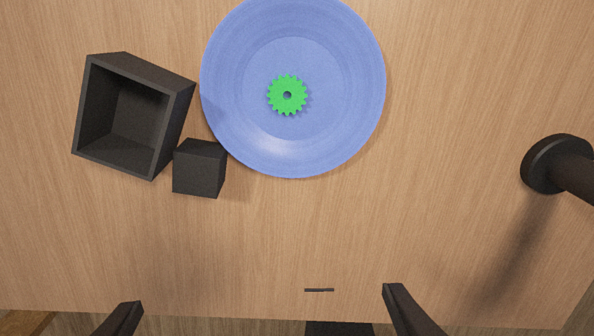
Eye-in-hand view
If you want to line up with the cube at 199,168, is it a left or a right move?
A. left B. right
A
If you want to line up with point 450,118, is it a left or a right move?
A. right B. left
A
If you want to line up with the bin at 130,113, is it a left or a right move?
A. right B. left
B
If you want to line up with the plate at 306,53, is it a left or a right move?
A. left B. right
B
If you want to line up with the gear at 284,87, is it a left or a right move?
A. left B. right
B
